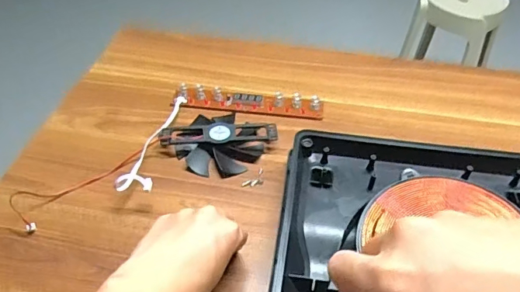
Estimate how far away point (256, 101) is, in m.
0.597
